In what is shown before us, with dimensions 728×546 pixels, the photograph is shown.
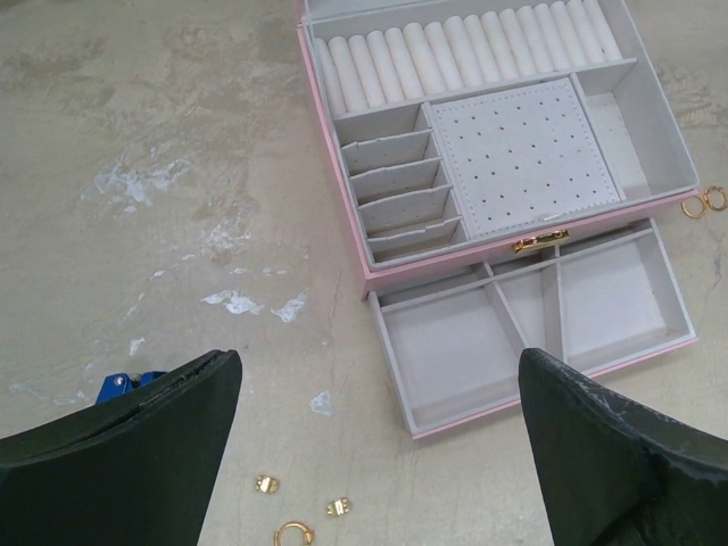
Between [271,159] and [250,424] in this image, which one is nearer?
[250,424]

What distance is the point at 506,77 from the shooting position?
1.070ft

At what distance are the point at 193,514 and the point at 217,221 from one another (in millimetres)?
274

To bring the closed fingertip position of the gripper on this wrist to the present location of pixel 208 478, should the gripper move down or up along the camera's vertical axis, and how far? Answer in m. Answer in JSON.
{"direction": "down", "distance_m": 0.026}

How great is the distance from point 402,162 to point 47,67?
0.284 m

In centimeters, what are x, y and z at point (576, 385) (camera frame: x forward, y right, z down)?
(10.5, 4.7, 2.5)

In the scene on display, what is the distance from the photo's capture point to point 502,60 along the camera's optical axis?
32.9 centimetres

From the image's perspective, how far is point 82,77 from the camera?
38.6cm

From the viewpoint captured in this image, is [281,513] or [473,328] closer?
[281,513]

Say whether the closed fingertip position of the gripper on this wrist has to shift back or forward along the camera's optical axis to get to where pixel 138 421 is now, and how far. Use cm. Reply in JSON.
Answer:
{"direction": "back", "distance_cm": 5.5}

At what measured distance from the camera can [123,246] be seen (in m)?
0.359

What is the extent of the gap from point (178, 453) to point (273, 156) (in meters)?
0.300

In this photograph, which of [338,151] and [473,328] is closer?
[338,151]

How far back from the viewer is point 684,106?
1.338 ft

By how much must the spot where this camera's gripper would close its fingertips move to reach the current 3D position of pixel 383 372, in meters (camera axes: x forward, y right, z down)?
(0.200, 0.010, 0.044)

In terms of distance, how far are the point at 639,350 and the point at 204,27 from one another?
42.6 cm

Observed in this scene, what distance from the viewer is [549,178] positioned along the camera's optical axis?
304mm

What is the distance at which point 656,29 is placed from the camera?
0.424m

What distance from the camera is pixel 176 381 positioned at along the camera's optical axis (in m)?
0.113

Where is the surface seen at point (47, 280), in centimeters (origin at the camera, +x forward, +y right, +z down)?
(35.1, -21.7, 0.5)

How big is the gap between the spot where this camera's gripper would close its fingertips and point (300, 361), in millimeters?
207

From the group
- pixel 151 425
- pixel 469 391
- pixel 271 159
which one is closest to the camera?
pixel 151 425

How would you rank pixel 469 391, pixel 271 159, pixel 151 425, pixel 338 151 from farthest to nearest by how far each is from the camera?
1. pixel 271 159
2. pixel 469 391
3. pixel 338 151
4. pixel 151 425

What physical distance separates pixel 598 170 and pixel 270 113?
24.6 cm

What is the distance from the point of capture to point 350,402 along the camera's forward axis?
1.121 feet

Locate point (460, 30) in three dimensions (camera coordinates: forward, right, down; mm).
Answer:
(333, 67, -168)

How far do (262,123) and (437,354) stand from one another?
0.724ft
